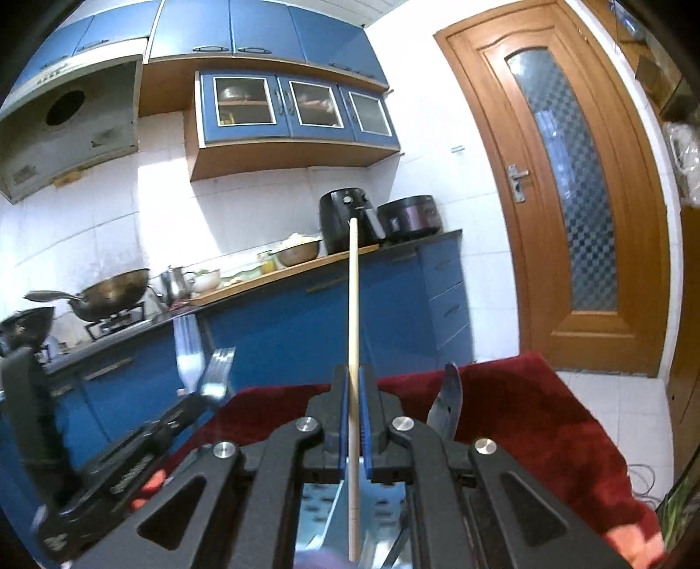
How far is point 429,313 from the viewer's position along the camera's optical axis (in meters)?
1.14

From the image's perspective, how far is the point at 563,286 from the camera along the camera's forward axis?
959 millimetres

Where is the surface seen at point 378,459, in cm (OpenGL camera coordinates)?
(0.8, -4.5, -6.8)

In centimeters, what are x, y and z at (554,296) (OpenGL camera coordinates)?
(97.0, 3.5, -100.6)

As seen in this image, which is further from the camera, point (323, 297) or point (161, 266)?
point (161, 266)

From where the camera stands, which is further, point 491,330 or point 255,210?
point 491,330

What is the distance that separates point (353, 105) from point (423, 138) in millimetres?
421

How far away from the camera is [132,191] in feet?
2.54

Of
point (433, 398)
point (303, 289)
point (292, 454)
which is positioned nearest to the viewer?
point (292, 454)

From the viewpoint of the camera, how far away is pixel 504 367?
1.154 ft

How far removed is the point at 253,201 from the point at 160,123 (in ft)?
2.15

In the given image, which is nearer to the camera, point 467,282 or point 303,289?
point 303,289

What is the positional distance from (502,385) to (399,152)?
1.46 meters

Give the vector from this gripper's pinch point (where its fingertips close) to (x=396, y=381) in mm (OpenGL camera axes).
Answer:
(73, -90, -290)

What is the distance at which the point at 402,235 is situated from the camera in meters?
1.25

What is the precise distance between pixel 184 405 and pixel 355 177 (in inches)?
63.68

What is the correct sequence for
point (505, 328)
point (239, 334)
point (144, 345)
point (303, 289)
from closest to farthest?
point (144, 345) < point (239, 334) < point (303, 289) < point (505, 328)

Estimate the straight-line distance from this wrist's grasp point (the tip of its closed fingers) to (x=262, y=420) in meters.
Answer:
0.33

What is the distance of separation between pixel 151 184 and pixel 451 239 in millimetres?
1444

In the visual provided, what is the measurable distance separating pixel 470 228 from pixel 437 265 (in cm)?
30.6

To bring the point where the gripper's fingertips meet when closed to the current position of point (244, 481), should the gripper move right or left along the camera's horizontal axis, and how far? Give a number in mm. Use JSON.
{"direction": "left", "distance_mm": 32}

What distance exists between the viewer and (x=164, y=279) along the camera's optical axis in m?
0.83

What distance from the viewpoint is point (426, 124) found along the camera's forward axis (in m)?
1.18

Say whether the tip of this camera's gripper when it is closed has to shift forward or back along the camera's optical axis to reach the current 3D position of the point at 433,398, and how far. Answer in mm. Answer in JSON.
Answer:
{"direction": "forward", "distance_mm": 215}

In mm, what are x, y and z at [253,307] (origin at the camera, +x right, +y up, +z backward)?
(-248, -10, -657)

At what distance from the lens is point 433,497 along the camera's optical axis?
0.05 m

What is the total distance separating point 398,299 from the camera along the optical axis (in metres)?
1.01
